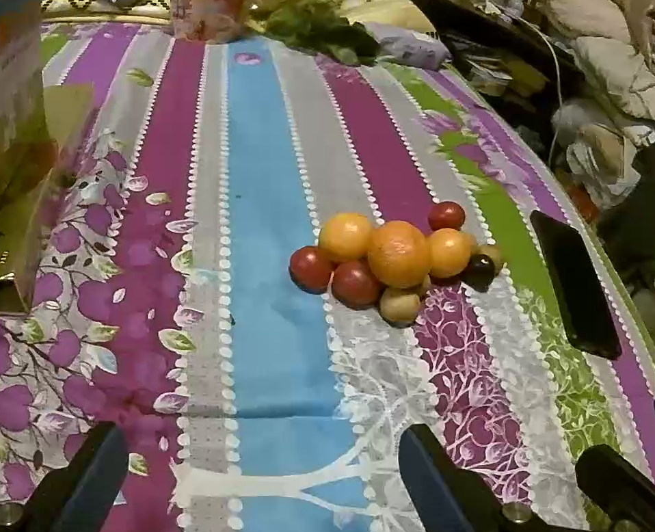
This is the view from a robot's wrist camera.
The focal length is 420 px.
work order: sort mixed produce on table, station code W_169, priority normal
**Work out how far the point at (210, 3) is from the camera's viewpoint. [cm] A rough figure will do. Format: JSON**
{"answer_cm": 47}

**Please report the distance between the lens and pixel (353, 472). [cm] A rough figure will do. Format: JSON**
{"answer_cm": 19}

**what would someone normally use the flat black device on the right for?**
calls, messages and apps

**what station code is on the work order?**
W_169

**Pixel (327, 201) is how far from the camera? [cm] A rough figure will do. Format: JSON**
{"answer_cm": 32}

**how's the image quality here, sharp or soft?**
a bit soft and grainy

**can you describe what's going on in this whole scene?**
a table is covered with a colorful striped cloth printed with leaves and branches, and a small pile of round orange, red, greenish and dark produce sits on it. a black phone lies off to the right, with leafy greens and other items at the far end. dark gripper fingers poke in along the bottom edge, and there's clutter in the background on the right.

